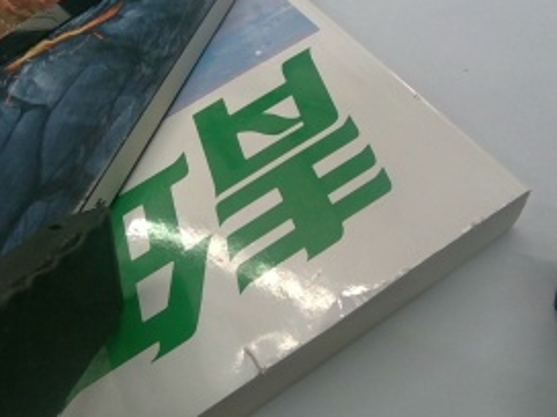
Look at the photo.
Find the distance between the dark magazine seen at 19,137 and the camera.
Options: 42.5 cm | 80.4 cm | 22.4 cm | 11.8 cm
11.8 cm
Distance of the dark magazine seen at 19,137 relative to the green-lettered magazine seen at 316,221?
Options: 2.1 cm | 4.2 cm | 8.2 cm
8.2 cm
Which of pixel 259,229 and pixel 261,58 is at the greater distance from the camera?
Options: pixel 259,229 | pixel 261,58
pixel 261,58
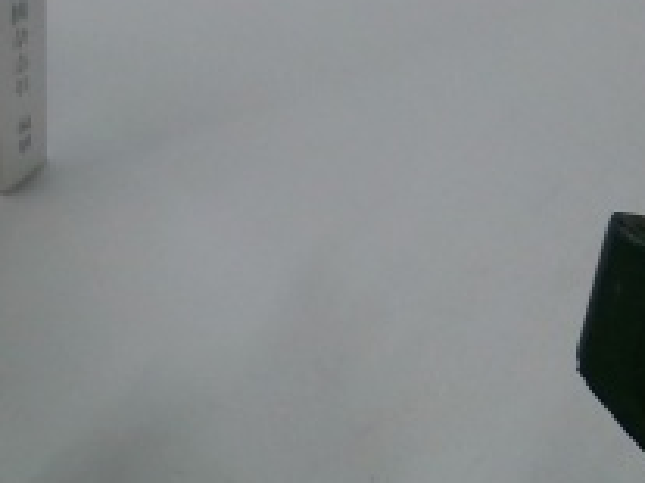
Find the distance between pixel 38,119 and the camera.
Options: 16.1 cm | 11.1 cm
16.1 cm
Distance of pixel 91,151 relative to pixel 257,188?
Options: 2.6 cm | 4.7 cm
4.7 cm
